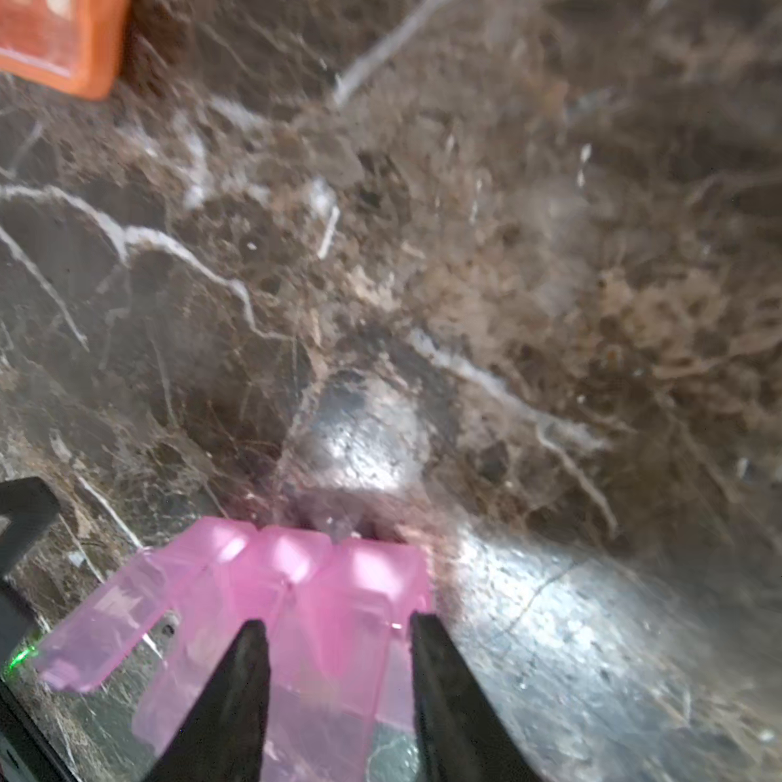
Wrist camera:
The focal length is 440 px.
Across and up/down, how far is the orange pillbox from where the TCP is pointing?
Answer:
8.4 cm left / 11.5 cm up
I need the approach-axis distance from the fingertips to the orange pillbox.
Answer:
9.2 cm
